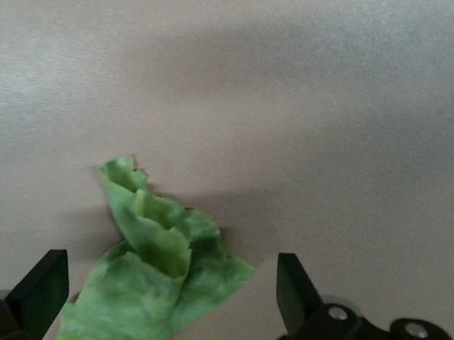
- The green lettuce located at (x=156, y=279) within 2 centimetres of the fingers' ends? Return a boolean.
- true
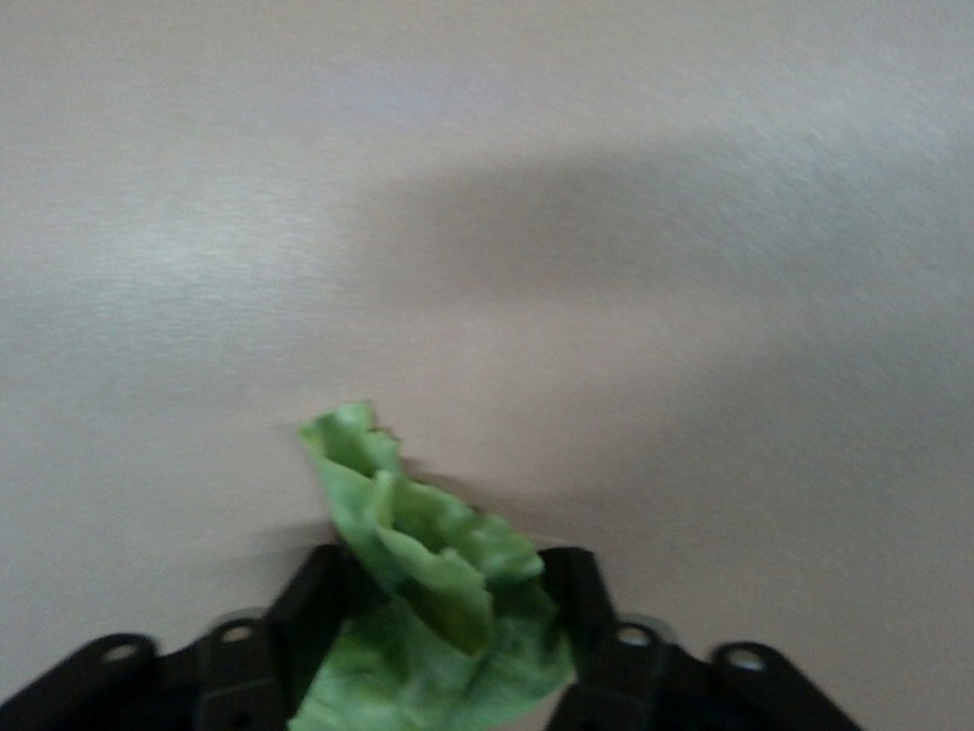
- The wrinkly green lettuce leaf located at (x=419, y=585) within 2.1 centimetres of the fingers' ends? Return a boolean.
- false
